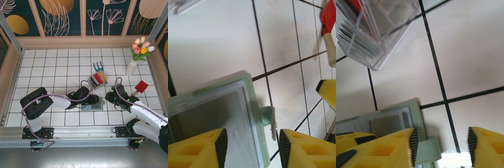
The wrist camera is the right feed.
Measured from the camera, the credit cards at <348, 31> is 133 mm away.
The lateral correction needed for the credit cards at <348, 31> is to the left.
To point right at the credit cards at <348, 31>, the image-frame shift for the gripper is up.
